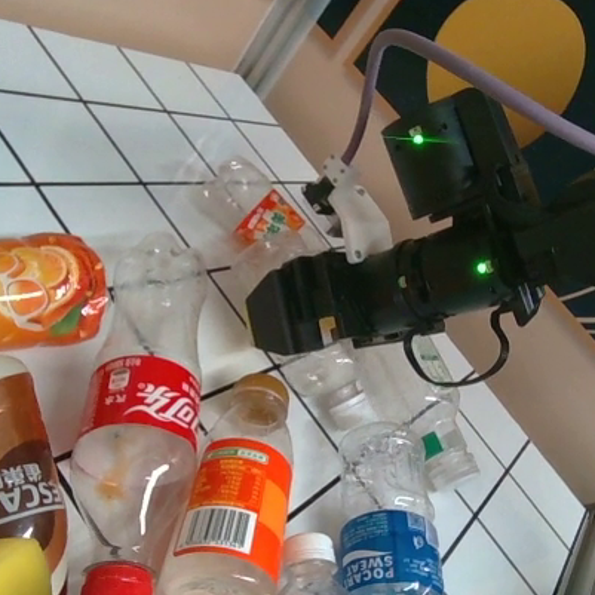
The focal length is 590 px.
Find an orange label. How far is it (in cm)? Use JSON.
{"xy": [236, 515], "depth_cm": 29.1}
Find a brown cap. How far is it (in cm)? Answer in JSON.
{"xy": [263, 382], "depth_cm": 38.9}
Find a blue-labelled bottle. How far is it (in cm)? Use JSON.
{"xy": [392, 570], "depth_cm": 34.2}
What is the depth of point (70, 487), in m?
0.311
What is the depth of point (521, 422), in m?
0.746
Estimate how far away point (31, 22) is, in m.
0.548
